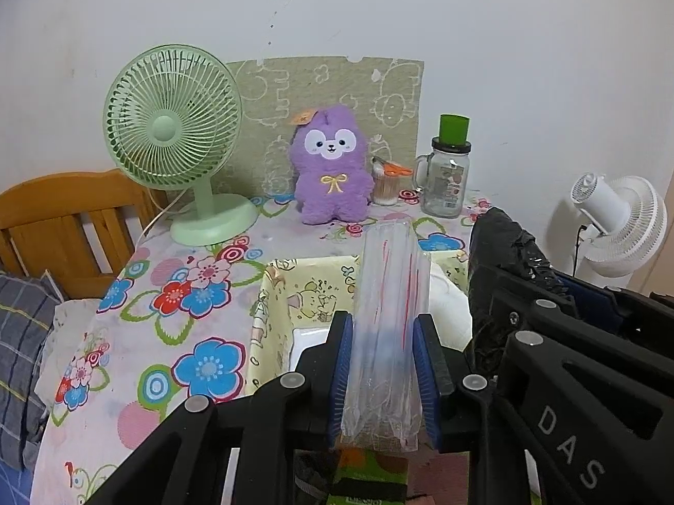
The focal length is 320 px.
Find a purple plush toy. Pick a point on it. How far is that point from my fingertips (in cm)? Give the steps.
Where the fingertips would meet: pixel (378, 321), depth ≈ 13.1 cm
Purple plush toy: pixel (330, 170), depth ≈ 51.6 cm
Ahead = object depth - fingertip depth = 51.6 - 13.1 = 38.5 cm
Right of the fingertips ≈ -8.1 cm
Down from the fingertips ≈ -14.8 cm
Total distance = sqrt(ahead^2 + right^2 + down^2) = sqrt(38.5^2 + (-8.1)^2 + (-14.8)^2) = 42.0 cm
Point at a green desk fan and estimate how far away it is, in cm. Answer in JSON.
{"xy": [176, 137], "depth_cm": 33.6}
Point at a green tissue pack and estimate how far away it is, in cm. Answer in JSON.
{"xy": [366, 497], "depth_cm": 16.0}
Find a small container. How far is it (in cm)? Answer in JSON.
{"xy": [389, 186], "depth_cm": 59.5}
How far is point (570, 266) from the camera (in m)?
0.742
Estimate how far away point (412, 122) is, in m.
0.620
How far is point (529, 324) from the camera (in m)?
0.080
